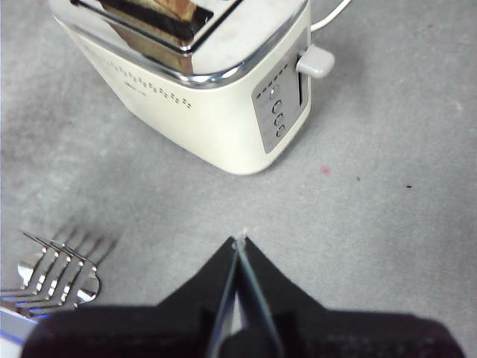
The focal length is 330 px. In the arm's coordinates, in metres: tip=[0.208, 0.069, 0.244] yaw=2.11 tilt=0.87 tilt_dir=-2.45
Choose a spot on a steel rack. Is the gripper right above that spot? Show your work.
Steel rack: pixel (52, 261)
Spot straight below the gripper: (283, 313)
Gap right in the picture ≈ -0.278 m
Gap up in the picture ≈ 0.063 m
Picture right, in the arm's axes = (cos(yaw), sin(yaw)) = (cos(2.11), sin(2.11)) = (-0.513, 0.858)
Picture up, in the arm's axes = (-sin(yaw), cos(yaw)) = (-0.858, -0.513)
Move = gap right × picture right + gap up × picture up = -0.278 × (-0.513, 0.858) + 0.063 × (-0.858, -0.513) = (0.089, -0.271) m
Goal = tip + move = (0.208, 0.069) + (0.089, -0.271) = (0.297, -0.202) m
Distance to move = √(0.089² + (-0.271)²) = 0.285 m
Lined up (within 0.02 m)? 0.285 ≥ 0.02, so no
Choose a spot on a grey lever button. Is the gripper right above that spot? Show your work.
Grey lever button: pixel (315, 61)
Spot straight below the gripper: (283, 313)
Gap right in the picture ≈ 0.048 m
Gap up in the picture ≈ 0.195 m
Picture right, in the arm's axes = (cos(yaw), sin(yaw)) = (cos(2.11), sin(2.11)) = (-0.513, 0.858)
Picture up, in the arm's axes = (-sin(yaw), cos(yaw)) = (-0.858, -0.513)
Move = gap right × picture right + gap up × picture up = 0.048 × (-0.513, 0.858) + 0.195 × (-0.858, -0.513) = (-0.192, -0.059) m
Goal = tip + move = (0.208, 0.069) + (-0.192, -0.059) = (0.016, 0.010) m
Distance to move = √((-0.192)² + (-0.059)²) = 0.201 m
Lined up (within 0.02 m)? 0.201 ≥ 0.02, so no
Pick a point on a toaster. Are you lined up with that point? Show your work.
Toaster: pixel (215, 111)
Spot straight below the gripper: (283, 313)
Gap right in the picture ≈ -0.040 m
Gap up in the picture ≈ 0.143 m
Picture right, in the arm's axes = (cos(yaw), sin(yaw)) = (cos(2.11), sin(2.11)) = (-0.513, 0.858)
Picture up, in the arm's axes = (-sin(yaw), cos(yaw)) = (-0.858, -0.513)
Move = gap right × picture right + gap up × picture up = -0.040 × (-0.513, 0.858) + 0.143 × (-0.858, -0.513) = (-0.102, -0.108) m
Goal = tip + move = (0.208, 0.069) + (-0.102, -0.108) = (0.106, -0.039) m
Distance to move = √((-0.102)² + (-0.108)²) = 0.149 m
Lined up (within 0.02 m)? 0.149 ≥ 0.02, so no
